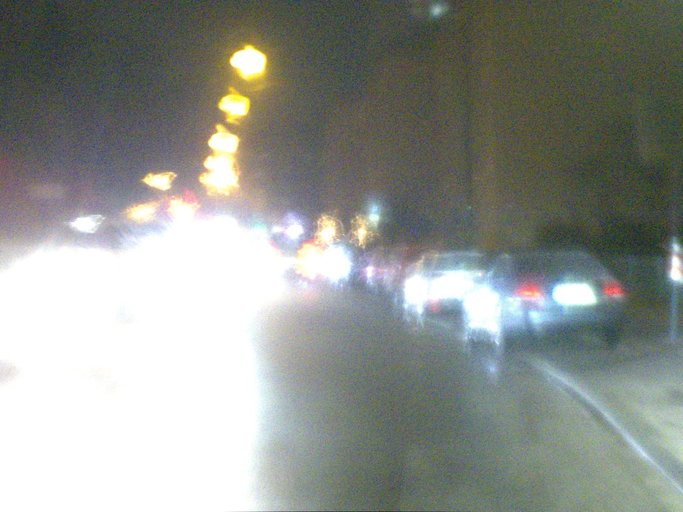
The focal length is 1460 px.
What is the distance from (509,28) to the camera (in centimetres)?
6804

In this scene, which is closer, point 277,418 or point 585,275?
point 277,418

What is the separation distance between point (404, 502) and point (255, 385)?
25.5ft

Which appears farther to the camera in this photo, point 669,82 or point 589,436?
point 669,82

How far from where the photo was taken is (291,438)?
11317mm

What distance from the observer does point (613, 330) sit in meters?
21.2

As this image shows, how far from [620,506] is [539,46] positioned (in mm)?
60985

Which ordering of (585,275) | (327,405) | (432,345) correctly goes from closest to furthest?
(327,405), (585,275), (432,345)

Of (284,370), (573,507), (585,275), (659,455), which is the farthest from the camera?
(585,275)

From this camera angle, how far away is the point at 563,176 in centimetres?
6809

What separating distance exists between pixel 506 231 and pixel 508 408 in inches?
2165

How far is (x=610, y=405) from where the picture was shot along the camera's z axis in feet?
47.5

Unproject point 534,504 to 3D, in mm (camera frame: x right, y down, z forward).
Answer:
(1123, 1436, 8517)

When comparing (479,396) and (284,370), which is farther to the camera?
(284,370)

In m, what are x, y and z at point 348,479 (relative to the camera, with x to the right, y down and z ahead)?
(0.05, 1.39, 9.14)

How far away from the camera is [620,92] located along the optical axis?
68.2 metres

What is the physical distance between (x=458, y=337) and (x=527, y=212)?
120 ft

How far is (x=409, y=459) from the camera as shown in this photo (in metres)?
10.4

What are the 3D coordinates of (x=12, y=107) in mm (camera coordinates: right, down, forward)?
(-11239, -5041, 49933)

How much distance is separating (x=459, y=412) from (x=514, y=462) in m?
3.64

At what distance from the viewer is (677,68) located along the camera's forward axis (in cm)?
6818

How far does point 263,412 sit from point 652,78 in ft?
188

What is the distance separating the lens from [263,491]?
360 inches
